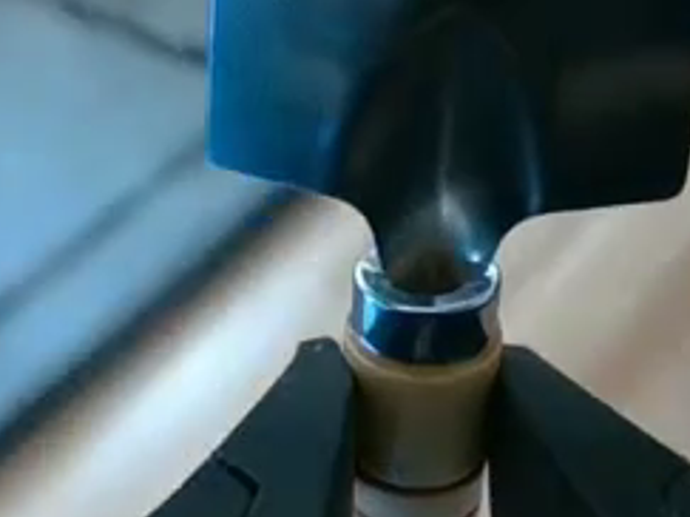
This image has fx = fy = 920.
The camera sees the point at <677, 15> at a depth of 83 millimetres.
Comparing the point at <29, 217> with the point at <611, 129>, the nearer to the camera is the point at <611, 129>.
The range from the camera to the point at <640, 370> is 495 millimetres.
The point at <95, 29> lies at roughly 3161 millimetres from the camera.
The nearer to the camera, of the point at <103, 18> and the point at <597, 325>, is the point at <597, 325>.
